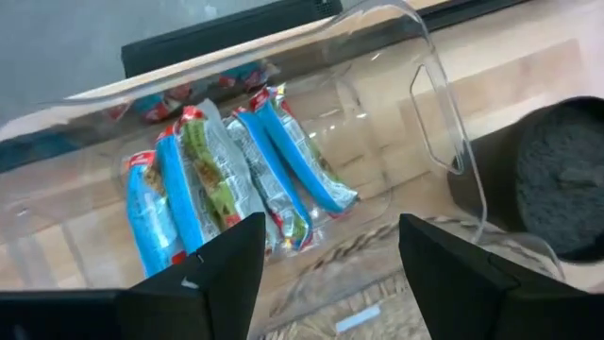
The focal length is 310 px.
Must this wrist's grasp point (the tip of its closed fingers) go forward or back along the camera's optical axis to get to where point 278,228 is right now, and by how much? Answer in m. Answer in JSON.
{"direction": "forward", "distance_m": 0.150}

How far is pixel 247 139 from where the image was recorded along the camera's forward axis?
0.248m

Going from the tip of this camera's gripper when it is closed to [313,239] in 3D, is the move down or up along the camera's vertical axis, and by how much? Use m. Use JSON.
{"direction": "down", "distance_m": 0.043}

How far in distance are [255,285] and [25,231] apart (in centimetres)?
26.7

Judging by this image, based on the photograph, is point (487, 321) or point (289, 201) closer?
point (487, 321)

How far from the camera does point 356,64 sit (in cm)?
29.1

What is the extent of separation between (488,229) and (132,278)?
0.341m

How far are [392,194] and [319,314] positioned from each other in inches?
5.21

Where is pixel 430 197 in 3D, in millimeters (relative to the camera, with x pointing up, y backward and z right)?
(-25, -302, 125)

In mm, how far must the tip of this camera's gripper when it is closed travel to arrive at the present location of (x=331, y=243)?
183

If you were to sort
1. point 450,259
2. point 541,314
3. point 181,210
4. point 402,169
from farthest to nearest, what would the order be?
point 402,169 → point 181,210 → point 450,259 → point 541,314

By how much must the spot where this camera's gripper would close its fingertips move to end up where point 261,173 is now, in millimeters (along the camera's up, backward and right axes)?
(19, -142, -45)

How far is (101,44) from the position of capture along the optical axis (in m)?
0.267

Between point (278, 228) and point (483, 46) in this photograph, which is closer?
point (278, 228)

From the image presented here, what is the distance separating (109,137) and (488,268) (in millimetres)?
288

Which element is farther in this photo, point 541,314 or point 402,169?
point 402,169

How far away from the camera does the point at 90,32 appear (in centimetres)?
26.6

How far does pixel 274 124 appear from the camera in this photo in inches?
9.88

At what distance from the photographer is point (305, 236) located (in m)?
0.256

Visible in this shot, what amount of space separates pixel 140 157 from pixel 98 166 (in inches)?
1.99

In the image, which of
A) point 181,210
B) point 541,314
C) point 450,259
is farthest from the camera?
point 181,210

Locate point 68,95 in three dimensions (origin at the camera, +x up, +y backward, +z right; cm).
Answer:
(6.5, -25.6, -20.0)

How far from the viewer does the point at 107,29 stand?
26.9 centimetres

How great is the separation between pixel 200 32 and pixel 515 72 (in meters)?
0.320

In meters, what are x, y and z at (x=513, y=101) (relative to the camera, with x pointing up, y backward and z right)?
(0.075, -0.317, 0.219)

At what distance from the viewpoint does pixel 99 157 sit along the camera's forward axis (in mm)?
258

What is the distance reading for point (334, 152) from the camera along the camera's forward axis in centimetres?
28.7
